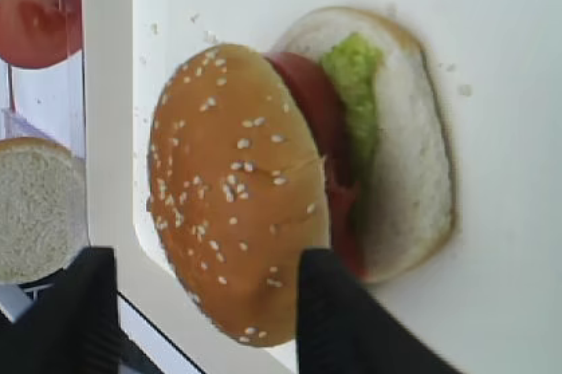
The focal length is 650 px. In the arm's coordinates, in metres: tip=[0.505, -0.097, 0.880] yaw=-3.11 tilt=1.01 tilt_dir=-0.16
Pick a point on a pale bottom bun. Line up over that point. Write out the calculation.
Pale bottom bun: pixel (419, 153)
Where the gripper would land: (535, 200)
Gap right in the image ≈ -0.028 m
Gap up in the image ≈ 0.008 m
Image right, in the arm's axes = (cos(yaw), sin(yaw)) = (cos(-3.11), sin(-3.11)) = (-1.000, -0.032)
Image up, in the arm's axes = (-sin(yaw), cos(yaw)) = (0.032, -1.000)
Move = gap right · image right + gap up · image up = -0.028 · (-1.000, -0.032) + 0.008 · (0.032, -1.000) = (0.028, -0.007) m
Target = tip + move = (0.505, -0.097) + (0.028, -0.007) = (0.533, -0.104) m
Length of the move = √(0.028² + (-0.007)²) = 0.029 m
Lined up before moving (within 0.02 m)? 0.029 ≥ 0.02, so no
